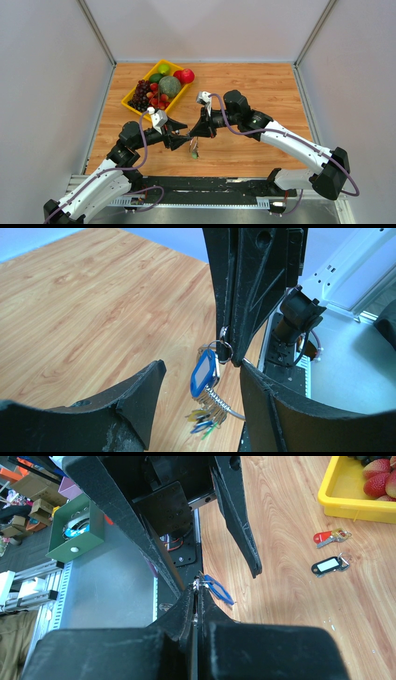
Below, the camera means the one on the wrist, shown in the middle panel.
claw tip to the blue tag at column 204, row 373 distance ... 1.4 centimetres
